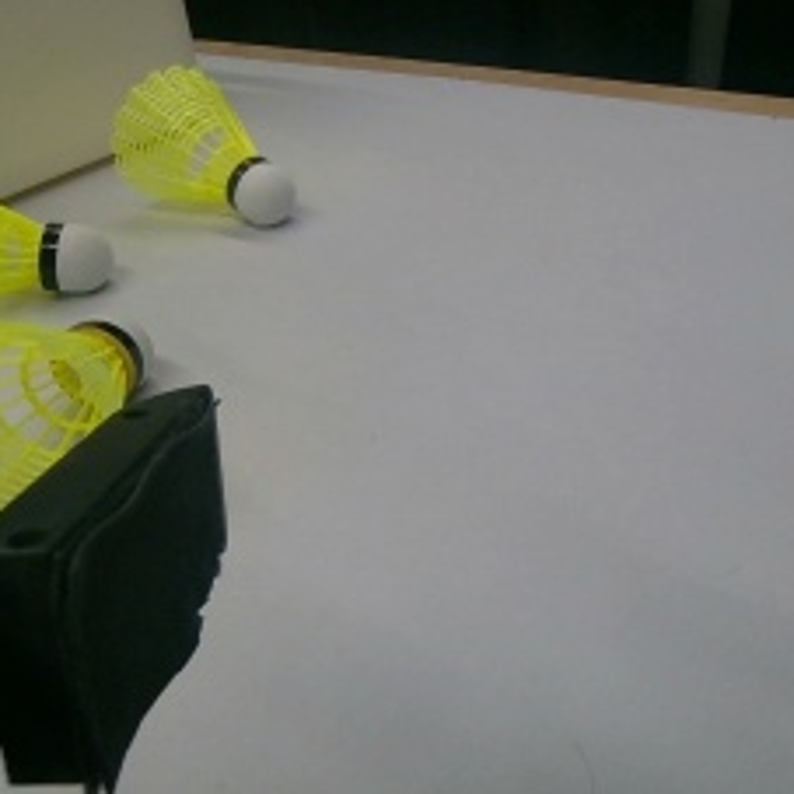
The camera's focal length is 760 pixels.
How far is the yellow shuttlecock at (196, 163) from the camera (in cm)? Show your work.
Real span ≈ 5.3 cm
Endpoints: (156, 195), (244, 126)
Apparent span = √((244 - 156)² + (195 - 126)²) = 112 px
Distance = focal length · real span / apparent span = 760 · 5.3 / 112 = 36.0 cm
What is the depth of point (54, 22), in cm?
36.5
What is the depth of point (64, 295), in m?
0.299
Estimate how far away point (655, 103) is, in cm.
44.4
